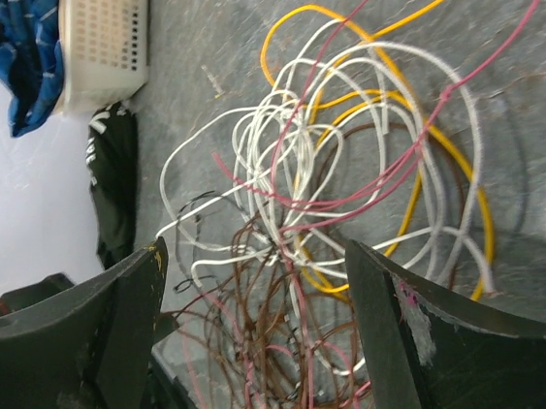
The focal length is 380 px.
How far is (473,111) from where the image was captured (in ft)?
0.455

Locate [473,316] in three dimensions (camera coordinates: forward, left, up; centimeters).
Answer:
(7.7, -4.0, -2.2)

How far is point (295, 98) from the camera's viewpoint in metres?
0.223

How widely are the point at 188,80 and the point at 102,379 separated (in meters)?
0.353

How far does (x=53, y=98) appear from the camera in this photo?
18.26 inches

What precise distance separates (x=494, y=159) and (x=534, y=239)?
0.030 meters

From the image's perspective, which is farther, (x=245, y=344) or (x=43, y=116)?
(x=43, y=116)

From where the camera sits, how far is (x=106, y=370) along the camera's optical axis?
0.295 feet

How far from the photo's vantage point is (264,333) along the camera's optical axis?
0.253m

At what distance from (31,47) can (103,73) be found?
3.37 inches

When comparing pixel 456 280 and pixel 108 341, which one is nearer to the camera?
pixel 108 341

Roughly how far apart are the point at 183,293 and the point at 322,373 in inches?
9.19

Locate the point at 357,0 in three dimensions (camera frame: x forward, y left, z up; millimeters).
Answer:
(188, -42, 102)

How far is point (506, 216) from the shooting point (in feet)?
0.428

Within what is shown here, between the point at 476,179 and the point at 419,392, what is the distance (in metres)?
0.083

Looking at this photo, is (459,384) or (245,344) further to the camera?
(245,344)

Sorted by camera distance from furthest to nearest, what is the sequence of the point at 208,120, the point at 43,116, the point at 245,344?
1. the point at 43,116
2. the point at 208,120
3. the point at 245,344

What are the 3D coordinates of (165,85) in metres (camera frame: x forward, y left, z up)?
(0.463, 0.134, 0.148)

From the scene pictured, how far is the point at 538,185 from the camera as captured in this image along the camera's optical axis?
122mm

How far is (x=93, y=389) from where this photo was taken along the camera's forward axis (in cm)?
8.3

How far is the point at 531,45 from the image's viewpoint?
4.86 inches

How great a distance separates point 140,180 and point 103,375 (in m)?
0.516

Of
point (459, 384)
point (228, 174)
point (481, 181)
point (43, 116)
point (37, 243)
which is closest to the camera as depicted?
point (459, 384)
